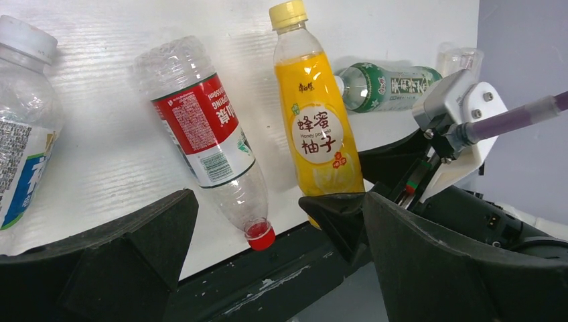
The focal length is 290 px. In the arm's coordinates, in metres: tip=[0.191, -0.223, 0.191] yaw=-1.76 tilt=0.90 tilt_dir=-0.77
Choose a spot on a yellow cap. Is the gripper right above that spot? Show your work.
Yellow cap: at (287, 13)
Where the gripper would land: (198, 161)
Error right in the picture ≈ 0.063 m
Error up in the picture ≈ 0.122 m
Picture right, in the arm's axes = (cos(yaw), sin(yaw)) = (cos(-1.76), sin(-1.76)) = (-0.188, -0.982)
Picture up, in the arm's axes = (-sin(yaw), cos(yaw)) = (0.982, -0.188)
Move = error right × picture right + error up × picture up = 0.063 × (-0.188, -0.982) + 0.122 × (0.982, -0.188) = (0.108, -0.085) m
Goal = tip + move = (0.191, -0.223) + (0.108, -0.085) = (0.299, -0.308) m
Distance to move = √(0.108² + (-0.085)²) = 0.137 m
Lined up (within 0.02 m)? 0.137 ≥ 0.02, so no
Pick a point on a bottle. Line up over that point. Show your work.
Bottle: at (174, 70)
Where the gripper would land: (198, 161)
Error right in the picture ≈ -0.018 m
Error up in the picture ≈ 0.075 m
Picture right, in the arm's axes = (cos(yaw), sin(yaw)) = (cos(-1.76), sin(-1.76)) = (-0.188, -0.982)
Picture up, in the arm's axes = (-sin(yaw), cos(yaw)) = (0.982, -0.188)
Move = error right × picture right + error up × picture up = -0.018 × (-0.188, -0.982) + 0.075 × (0.982, -0.188) = (0.077, 0.004) m
Goal = tip + move = (0.191, -0.223) + (0.077, 0.004) = (0.268, -0.219) m
Distance to move = √(0.077² + 0.004²) = 0.077 m
Lined up before moving (within 0.02 m)? 0.077 ≥ 0.02, so no
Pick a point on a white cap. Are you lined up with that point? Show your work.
White cap: at (22, 37)
Where the gripper would land: (198, 161)
Error right in the picture ≈ -0.108 m
Error up in the picture ≈ 0.089 m
Picture right, in the arm's axes = (cos(yaw), sin(yaw)) = (cos(-1.76), sin(-1.76)) = (-0.188, -0.982)
Picture up, in the arm's axes = (-sin(yaw), cos(yaw)) = (0.982, -0.188)
Move = error right × picture right + error up × picture up = -0.108 × (-0.188, -0.982) + 0.089 × (0.982, -0.188) = (0.108, 0.089) m
Goal = tip + move = (0.191, -0.223) + (0.108, 0.089) = (0.299, -0.134) m
Distance to move = √(0.108² + 0.089²) = 0.140 m
Lined up (within 0.02 m)? 0.140 ≥ 0.02, so no
